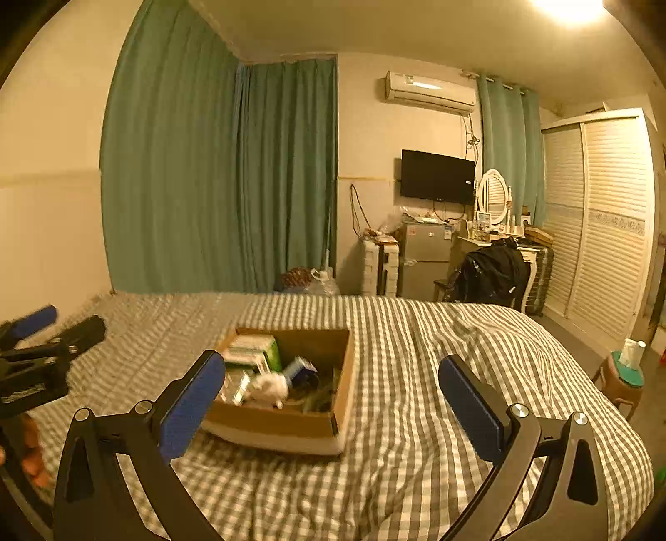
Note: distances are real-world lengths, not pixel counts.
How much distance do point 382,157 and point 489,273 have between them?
1458 mm

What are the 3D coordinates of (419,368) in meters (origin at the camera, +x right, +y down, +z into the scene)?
(0.168, 0.176, 0.456)

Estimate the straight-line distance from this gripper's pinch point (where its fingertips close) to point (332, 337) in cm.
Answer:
29.1

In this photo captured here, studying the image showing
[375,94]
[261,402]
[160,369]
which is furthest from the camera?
[375,94]

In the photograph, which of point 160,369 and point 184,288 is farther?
point 184,288

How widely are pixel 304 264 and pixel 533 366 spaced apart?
89.60 inches

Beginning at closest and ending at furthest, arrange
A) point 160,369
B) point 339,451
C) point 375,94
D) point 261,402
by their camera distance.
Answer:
1. point 339,451
2. point 261,402
3. point 160,369
4. point 375,94

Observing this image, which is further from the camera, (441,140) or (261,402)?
(441,140)

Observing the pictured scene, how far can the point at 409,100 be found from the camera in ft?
6.126

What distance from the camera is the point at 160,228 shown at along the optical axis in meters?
1.126

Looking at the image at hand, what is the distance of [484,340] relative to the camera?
1.412ft

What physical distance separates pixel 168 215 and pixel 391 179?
5.952 feet

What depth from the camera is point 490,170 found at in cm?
196.7

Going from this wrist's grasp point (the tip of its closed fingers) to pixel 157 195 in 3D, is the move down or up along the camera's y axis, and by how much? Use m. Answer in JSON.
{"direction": "up", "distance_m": 0.474}

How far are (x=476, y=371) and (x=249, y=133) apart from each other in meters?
2.521

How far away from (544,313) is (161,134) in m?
3.400

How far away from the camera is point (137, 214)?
0.933 metres

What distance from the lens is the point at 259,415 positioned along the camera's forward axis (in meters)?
0.255

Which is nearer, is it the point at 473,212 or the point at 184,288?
the point at 184,288

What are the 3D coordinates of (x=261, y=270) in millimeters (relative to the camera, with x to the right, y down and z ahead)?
(-701, -74, 2467)

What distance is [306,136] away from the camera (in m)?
2.126

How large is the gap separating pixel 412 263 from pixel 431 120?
4.657 ft

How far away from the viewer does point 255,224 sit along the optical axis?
233.6 cm

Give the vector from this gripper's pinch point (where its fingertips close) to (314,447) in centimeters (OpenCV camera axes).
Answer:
(-2.4, 17.1, 13.7)

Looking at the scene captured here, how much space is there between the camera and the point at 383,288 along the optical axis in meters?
1.971

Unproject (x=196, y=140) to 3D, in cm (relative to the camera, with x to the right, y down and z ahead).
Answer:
(-92.4, -93.6, 137.4)

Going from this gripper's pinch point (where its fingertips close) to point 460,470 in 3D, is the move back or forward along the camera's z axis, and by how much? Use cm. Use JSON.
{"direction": "forward", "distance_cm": 6.5}
